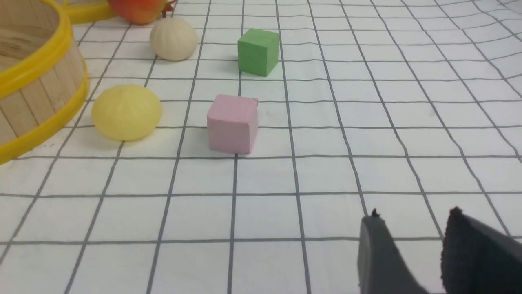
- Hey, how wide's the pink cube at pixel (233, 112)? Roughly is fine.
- 4 centimetres
